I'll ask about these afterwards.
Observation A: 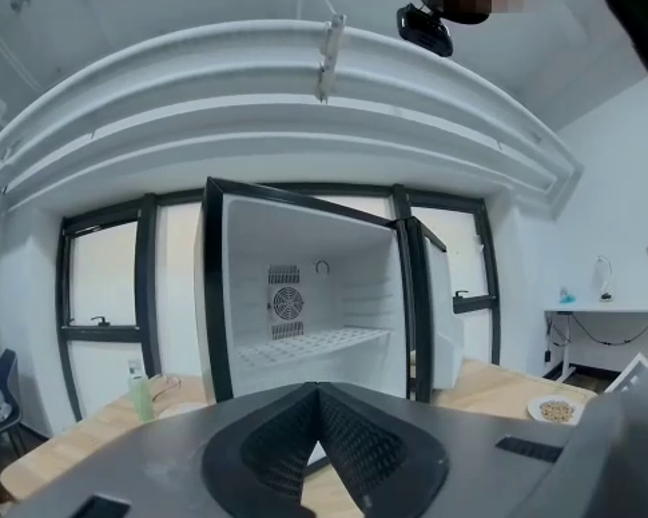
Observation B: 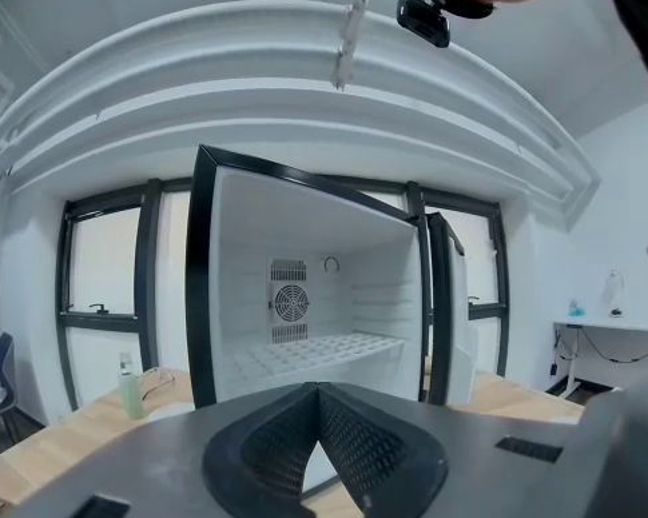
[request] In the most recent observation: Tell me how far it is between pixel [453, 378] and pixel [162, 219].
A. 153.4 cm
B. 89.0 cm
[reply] A
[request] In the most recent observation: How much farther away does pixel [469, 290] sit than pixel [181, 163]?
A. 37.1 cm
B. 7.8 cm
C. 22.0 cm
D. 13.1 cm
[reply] A
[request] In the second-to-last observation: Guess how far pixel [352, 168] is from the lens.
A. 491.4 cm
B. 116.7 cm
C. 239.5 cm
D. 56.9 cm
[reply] B
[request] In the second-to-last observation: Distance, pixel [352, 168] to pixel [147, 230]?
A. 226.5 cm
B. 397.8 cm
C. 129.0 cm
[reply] C
